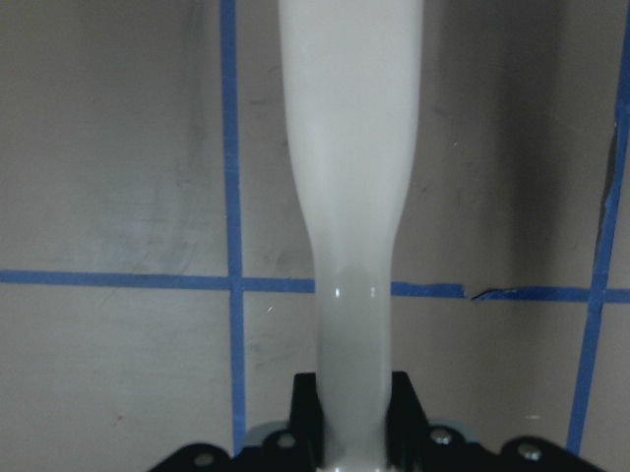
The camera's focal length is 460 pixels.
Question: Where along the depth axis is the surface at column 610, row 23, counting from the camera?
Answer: Approx. 0.256 m.

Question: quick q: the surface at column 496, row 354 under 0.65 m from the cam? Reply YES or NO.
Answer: YES.

